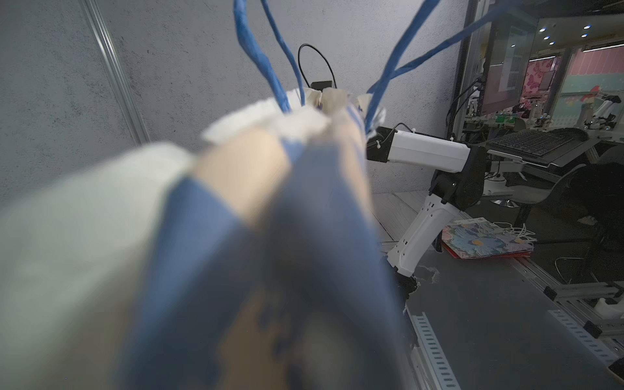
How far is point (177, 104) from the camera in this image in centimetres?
66.9

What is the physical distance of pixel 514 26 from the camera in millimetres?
531

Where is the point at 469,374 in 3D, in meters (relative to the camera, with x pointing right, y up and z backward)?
(0.325, -0.340, -0.470)

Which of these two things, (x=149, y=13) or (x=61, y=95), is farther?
(x=149, y=13)

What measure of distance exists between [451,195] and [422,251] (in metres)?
0.144

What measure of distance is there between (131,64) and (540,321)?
1294mm

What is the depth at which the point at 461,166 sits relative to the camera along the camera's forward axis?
0.456 metres

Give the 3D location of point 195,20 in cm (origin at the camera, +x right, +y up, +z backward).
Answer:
(-33.4, 47.2, -58.7)

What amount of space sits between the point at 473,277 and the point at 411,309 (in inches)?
10.18

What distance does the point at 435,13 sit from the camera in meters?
0.593

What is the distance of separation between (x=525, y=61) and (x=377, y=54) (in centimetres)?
43.8

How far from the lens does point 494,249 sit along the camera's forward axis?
2.566 ft

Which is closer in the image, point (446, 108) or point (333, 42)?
point (333, 42)

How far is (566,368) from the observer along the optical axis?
469 mm

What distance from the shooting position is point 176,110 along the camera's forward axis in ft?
2.218

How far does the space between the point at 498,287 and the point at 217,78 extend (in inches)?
40.70

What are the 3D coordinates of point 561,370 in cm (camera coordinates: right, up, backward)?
(52.3, -33.1, -46.6)

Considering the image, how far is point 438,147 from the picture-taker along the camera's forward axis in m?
0.436

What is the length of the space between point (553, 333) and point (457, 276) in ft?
0.765

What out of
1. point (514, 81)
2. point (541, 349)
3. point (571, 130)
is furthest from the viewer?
point (571, 130)

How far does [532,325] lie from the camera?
557 mm

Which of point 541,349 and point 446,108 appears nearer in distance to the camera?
point 541,349

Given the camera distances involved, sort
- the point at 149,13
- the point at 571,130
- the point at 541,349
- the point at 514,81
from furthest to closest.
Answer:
the point at 571,130 > the point at 514,81 > the point at 149,13 > the point at 541,349
